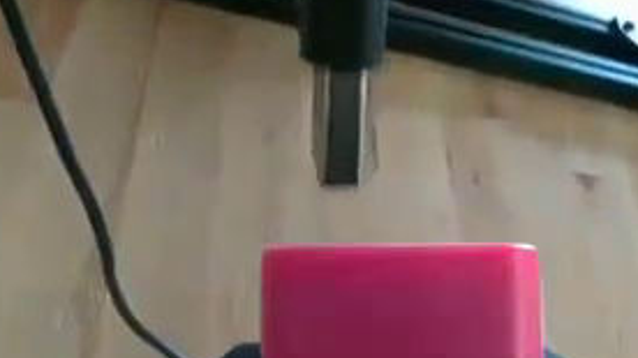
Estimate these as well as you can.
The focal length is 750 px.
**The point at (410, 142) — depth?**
44.4 cm or so.

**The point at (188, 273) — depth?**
34.1 cm or so.

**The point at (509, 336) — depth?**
8.2 cm or so.

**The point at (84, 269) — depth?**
32.8 cm or so.

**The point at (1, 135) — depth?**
36.2 cm or so.

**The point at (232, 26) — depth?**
46.5 cm or so.

